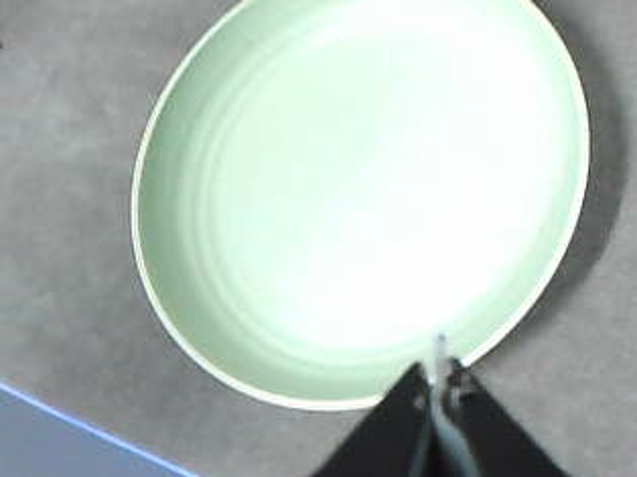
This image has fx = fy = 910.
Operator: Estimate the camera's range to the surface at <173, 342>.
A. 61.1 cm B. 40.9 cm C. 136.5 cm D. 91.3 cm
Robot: B
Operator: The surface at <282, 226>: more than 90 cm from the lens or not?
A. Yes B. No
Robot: B
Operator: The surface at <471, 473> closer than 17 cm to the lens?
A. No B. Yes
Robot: B
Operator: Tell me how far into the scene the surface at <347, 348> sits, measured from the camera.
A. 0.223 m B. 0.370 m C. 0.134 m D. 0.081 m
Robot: B
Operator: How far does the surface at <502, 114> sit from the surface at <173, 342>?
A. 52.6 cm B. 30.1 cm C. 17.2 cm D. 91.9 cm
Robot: C
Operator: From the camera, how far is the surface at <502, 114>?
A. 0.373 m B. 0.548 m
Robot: A
